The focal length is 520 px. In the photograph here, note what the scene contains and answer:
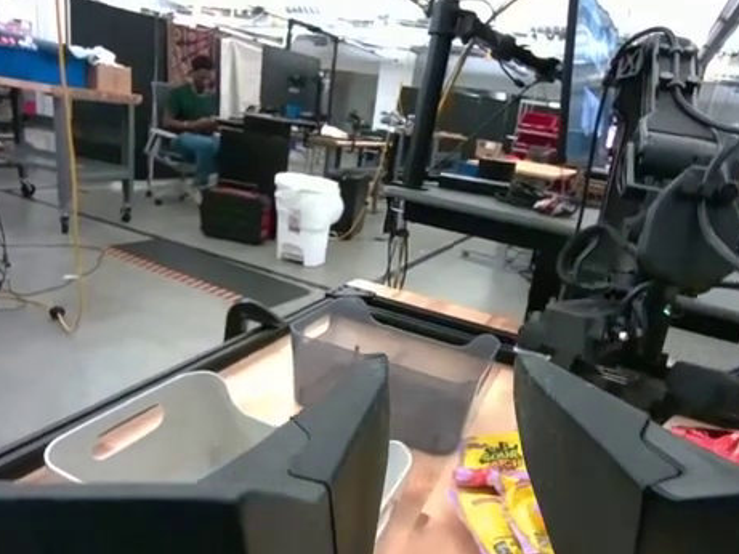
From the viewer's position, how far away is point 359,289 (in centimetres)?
85.8

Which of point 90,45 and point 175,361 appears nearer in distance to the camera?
point 175,361

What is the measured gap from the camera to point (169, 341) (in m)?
2.48

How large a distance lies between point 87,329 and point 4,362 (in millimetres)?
405

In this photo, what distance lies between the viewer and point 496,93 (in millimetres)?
5126

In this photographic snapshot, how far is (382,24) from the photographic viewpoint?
195.21 inches

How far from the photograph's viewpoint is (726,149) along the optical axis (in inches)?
12.52

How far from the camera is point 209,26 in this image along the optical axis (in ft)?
16.76

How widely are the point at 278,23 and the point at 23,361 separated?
414.9 cm

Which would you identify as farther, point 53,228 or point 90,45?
point 90,45

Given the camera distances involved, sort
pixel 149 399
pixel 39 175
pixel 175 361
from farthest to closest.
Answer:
pixel 39 175
pixel 175 361
pixel 149 399

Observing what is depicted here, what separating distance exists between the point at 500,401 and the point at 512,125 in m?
5.26

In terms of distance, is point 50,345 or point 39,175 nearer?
point 50,345

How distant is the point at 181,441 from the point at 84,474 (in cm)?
7.8

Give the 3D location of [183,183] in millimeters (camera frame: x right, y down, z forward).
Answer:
(-1794, -909, 5186)

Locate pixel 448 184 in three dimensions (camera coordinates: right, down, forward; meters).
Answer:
(0.193, -0.225, 1.262)

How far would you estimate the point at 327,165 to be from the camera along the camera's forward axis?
5104mm

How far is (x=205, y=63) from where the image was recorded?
510.4 cm

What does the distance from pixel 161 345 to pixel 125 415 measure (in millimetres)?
2222

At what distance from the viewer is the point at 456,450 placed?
48.6 cm

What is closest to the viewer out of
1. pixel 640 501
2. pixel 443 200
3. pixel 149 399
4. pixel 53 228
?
pixel 640 501

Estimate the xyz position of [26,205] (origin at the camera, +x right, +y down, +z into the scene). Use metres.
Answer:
(-2.755, -0.574, 4.369)

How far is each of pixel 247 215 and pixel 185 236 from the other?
543mm
